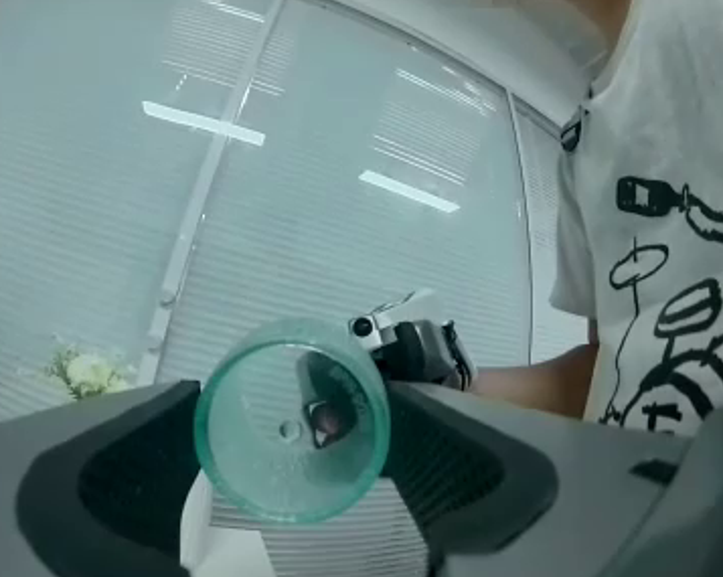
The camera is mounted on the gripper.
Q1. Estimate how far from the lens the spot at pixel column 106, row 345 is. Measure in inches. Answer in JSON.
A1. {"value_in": 19}

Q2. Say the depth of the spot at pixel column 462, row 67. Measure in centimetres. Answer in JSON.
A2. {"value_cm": 116}

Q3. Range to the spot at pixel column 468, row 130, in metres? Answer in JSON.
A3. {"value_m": 1.07}

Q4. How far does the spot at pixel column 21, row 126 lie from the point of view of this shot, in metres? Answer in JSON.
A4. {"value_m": 0.39}

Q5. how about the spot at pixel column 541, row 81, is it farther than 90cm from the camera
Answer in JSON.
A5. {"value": true}

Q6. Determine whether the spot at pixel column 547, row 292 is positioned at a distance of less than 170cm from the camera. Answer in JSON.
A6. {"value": true}

